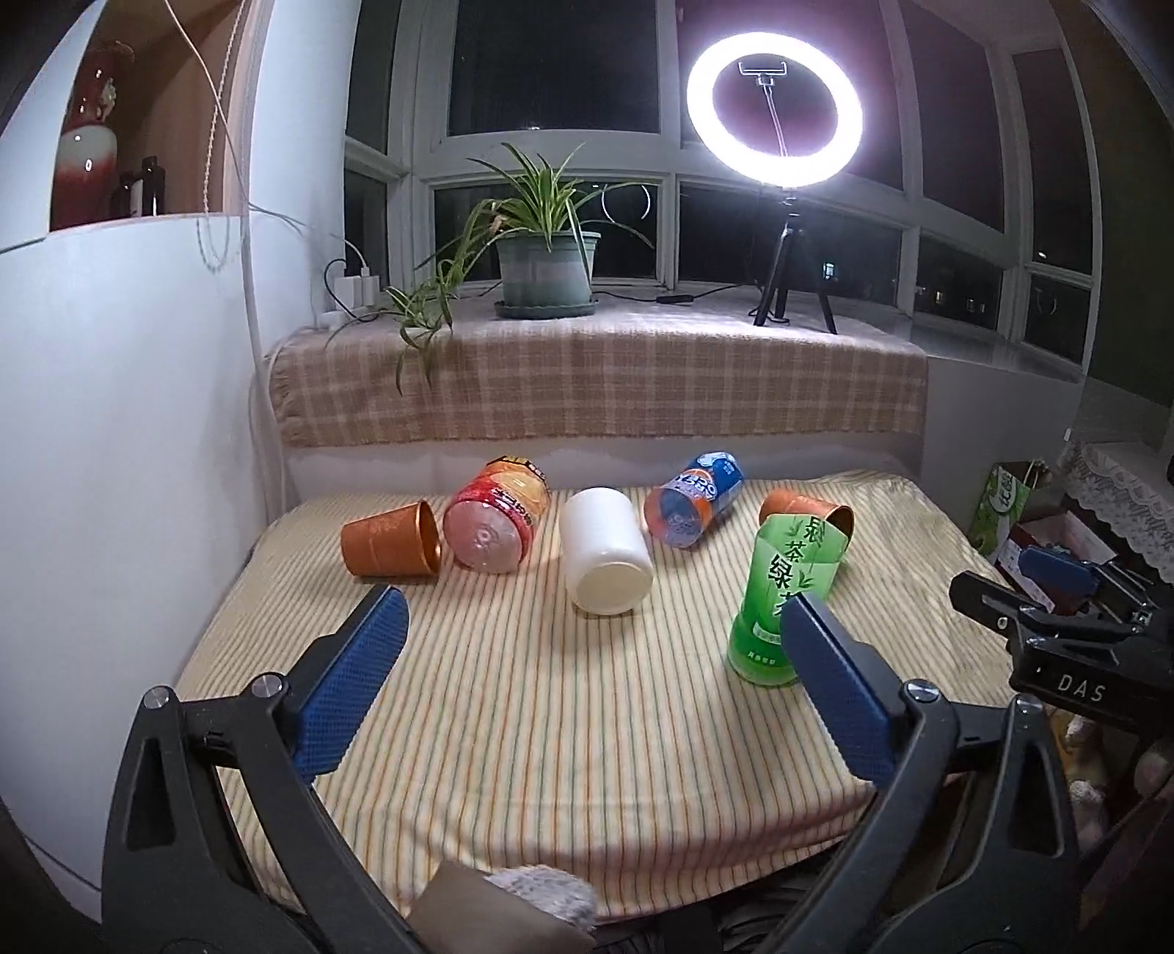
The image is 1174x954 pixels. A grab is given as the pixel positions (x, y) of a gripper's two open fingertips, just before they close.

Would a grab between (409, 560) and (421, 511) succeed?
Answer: No

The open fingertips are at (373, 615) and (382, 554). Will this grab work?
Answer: No

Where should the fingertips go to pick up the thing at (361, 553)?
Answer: [[339, 551], [431, 546]]

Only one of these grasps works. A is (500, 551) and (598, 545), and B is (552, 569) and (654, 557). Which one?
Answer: B

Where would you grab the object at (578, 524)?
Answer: [[550, 552], [651, 543]]

